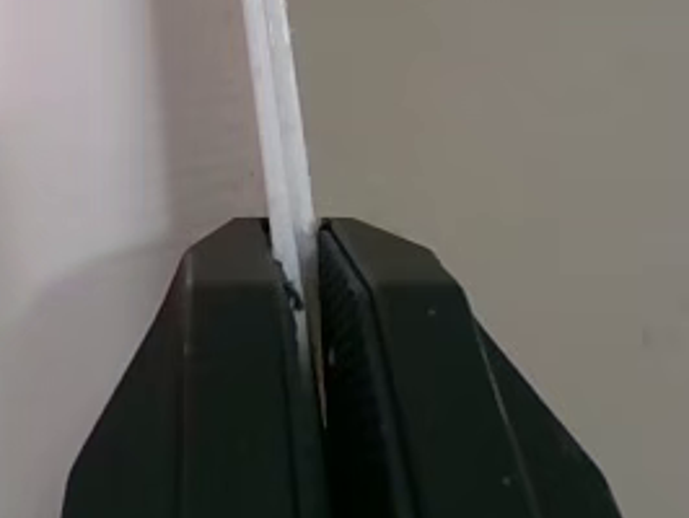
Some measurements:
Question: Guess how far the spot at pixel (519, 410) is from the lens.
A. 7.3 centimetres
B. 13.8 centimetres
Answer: A. 7.3 centimetres

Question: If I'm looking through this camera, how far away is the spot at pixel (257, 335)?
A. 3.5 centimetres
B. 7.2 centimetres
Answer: B. 7.2 centimetres

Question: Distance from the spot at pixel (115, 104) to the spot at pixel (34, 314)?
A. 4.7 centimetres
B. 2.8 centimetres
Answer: B. 2.8 centimetres

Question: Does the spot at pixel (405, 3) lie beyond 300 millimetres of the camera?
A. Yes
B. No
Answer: B. No

